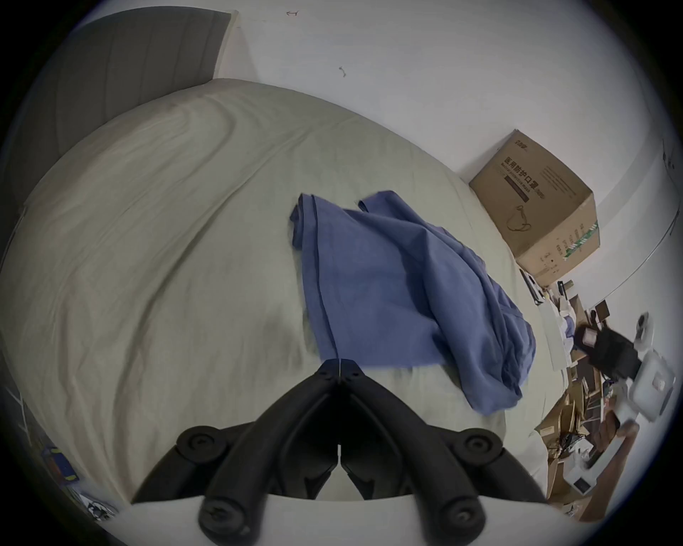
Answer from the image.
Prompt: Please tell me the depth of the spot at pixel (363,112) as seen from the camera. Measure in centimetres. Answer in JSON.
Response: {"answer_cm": 75.4}

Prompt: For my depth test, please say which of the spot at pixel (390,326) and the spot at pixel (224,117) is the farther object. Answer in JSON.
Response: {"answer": "spot at pixel (224,117)"}

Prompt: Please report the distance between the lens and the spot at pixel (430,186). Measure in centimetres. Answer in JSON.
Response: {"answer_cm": 51.8}

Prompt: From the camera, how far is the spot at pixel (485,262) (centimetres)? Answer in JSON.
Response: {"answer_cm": 41.7}

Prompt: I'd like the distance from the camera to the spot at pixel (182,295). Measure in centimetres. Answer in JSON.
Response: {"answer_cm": 12.8}

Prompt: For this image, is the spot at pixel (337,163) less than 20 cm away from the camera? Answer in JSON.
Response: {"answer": false}

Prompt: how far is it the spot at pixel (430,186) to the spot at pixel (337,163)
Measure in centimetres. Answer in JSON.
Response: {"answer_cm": 32.4}

